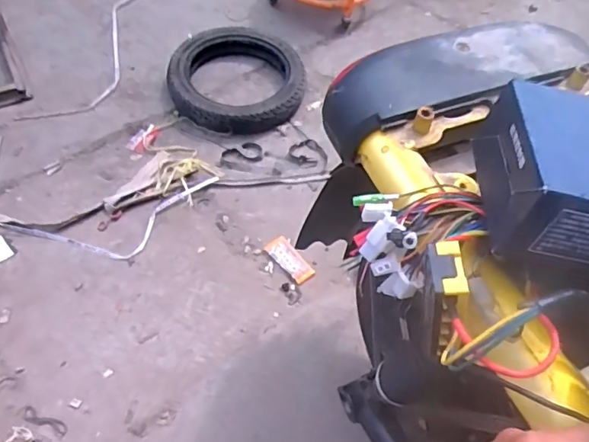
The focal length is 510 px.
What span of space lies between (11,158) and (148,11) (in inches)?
23.39

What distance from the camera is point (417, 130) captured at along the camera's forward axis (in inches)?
16.75

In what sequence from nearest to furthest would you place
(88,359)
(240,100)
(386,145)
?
(386,145) < (88,359) < (240,100)

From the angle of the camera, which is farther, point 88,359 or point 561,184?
point 88,359

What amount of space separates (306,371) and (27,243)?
60.5 cm

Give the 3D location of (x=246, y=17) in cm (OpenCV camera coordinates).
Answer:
(-13.7, -58.1, 147.1)

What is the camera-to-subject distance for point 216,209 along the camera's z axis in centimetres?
111.0

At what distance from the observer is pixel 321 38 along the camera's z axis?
1.442 metres

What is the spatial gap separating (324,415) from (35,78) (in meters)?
1.051

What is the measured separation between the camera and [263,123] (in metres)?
1.212

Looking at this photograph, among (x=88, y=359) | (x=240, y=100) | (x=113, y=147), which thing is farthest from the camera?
(x=240, y=100)

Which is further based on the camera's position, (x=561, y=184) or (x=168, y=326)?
(x=168, y=326)

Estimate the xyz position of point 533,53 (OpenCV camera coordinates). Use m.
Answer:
(0.222, -0.155, 0.477)

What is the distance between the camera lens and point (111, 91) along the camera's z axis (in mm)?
1291

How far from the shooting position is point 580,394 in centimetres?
32.0

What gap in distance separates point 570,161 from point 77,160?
1.088 meters

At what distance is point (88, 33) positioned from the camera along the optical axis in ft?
4.513

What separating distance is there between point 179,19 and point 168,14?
0.116 ft

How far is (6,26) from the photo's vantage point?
136.5 centimetres

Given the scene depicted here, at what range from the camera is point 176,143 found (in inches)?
47.46

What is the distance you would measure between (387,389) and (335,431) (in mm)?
326

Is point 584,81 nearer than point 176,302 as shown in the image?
Yes

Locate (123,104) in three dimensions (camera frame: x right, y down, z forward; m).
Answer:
(-0.425, -0.290, 1.275)
